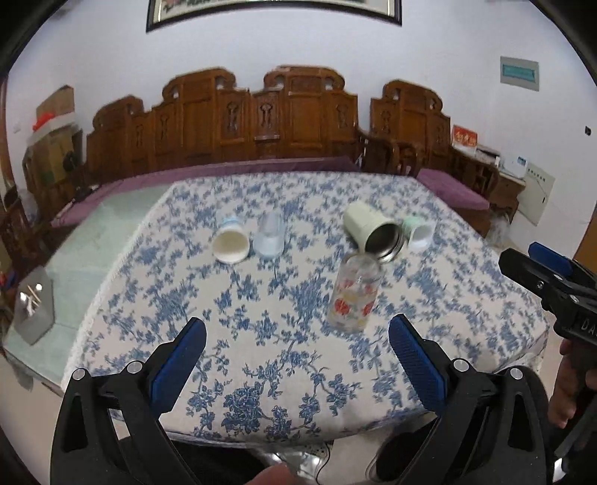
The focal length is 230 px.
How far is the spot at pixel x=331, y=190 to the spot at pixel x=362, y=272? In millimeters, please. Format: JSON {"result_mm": 500}
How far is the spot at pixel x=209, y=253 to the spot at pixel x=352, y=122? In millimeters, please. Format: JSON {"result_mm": 1347}
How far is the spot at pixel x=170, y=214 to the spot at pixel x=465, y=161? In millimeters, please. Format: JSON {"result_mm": 1797}
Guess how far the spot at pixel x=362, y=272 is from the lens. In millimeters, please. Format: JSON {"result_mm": 271}
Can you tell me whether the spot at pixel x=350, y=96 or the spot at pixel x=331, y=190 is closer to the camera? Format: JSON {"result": "spot at pixel x=331, y=190"}
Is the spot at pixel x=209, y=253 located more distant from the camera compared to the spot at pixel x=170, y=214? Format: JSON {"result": false}
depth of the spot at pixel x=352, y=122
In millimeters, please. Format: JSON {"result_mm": 1317}
